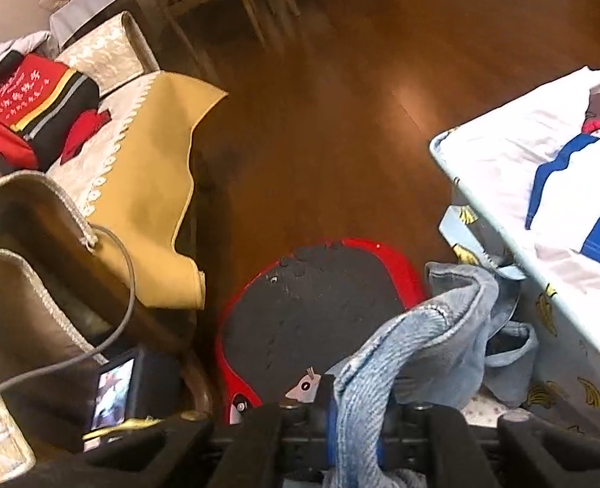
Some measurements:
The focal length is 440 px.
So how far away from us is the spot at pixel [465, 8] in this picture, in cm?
157.6

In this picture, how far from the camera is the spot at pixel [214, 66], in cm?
197.7

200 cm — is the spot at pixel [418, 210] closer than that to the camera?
yes

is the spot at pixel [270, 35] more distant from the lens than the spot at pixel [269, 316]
yes

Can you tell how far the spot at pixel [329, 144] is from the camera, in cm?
117.3

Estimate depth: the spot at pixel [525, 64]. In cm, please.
115.5

